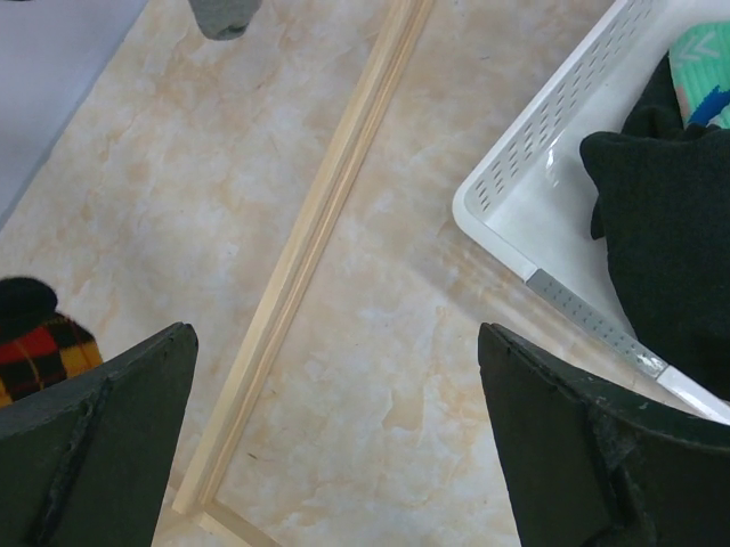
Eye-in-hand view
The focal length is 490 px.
Query: Which lies at the greater depth: the surface at column 269, row 87 or the surface at column 514, row 483?
Result: surface at column 269, row 87
Query: Camera distance of the surface at column 590, row 186? In cm, please. Just the number.
Result: 35.4
Query: How far off is the surface at column 594, row 275 from whoever took this picture? In cm, please. Just the number.
Result: 34.5
Query: the camera and the surface at column 681, row 55 more than 50 centimeters apart? (Y/N)
Result: N
Query: Estimate the camera's range to the surface at column 178, row 361. In cm, please. Just the number.
Result: 13.1
